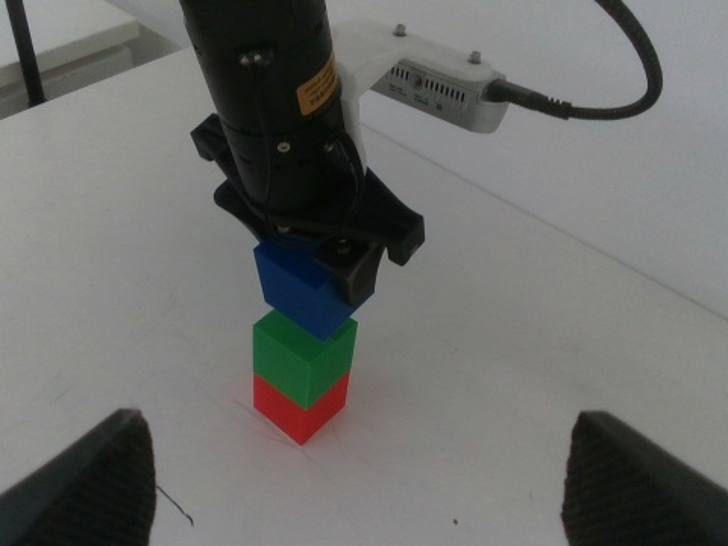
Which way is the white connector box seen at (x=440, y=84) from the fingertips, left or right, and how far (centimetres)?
right by 4.8 centimetres

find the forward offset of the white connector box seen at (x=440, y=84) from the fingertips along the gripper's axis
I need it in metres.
0.244 metres

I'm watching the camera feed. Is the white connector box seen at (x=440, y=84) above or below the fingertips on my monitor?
above

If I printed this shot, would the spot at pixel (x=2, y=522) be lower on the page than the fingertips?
yes

